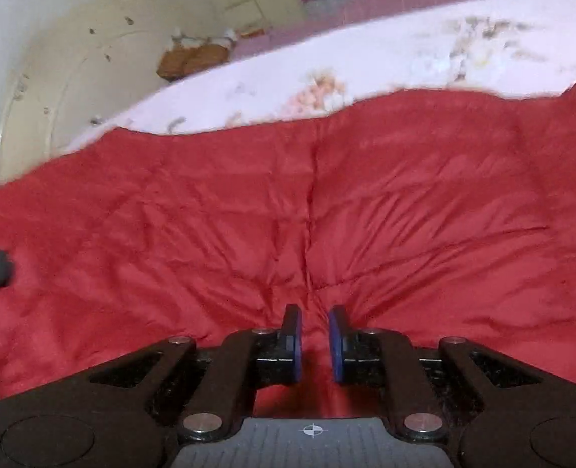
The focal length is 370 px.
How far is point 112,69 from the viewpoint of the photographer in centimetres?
146.3

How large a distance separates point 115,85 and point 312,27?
97.6cm

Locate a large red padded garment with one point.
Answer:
(364,198)

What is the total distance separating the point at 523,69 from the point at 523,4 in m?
0.24

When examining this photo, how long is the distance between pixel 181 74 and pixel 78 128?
2.150 feet

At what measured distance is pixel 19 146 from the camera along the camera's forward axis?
3.536ft

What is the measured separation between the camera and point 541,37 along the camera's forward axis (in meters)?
0.34

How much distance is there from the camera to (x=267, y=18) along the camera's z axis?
2.23 meters

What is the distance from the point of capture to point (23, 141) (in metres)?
1.09

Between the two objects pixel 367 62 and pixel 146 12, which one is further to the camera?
pixel 146 12

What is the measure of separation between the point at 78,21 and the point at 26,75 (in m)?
0.40

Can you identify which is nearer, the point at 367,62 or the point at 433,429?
the point at 433,429

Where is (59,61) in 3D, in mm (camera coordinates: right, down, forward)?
(-950, -691, 1212)

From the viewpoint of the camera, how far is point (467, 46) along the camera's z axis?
0.39 m

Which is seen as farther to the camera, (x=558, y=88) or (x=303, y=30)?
(x=303, y=30)

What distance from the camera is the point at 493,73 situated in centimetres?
32.5

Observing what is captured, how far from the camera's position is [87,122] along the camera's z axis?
1346 millimetres

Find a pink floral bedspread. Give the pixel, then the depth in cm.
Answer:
(540, 32), 34.7 cm

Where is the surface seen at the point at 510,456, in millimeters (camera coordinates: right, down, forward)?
(36, 37, 46)
